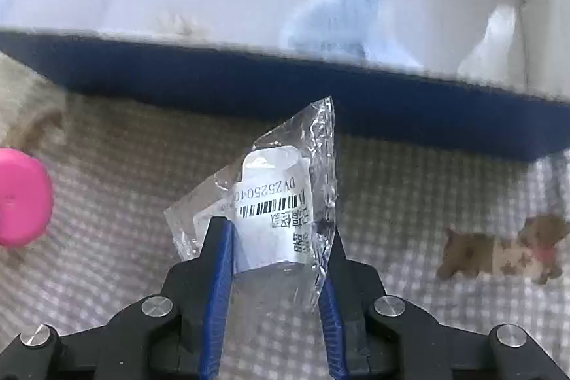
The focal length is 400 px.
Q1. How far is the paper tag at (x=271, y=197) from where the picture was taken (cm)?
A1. 12 cm

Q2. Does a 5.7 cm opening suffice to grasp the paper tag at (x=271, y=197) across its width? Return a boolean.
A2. true

